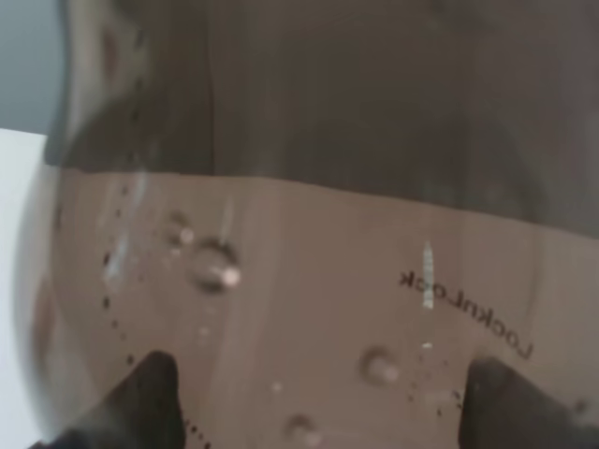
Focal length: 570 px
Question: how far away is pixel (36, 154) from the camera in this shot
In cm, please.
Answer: The camera is separated from pixel (36, 154) by 35.5 cm.

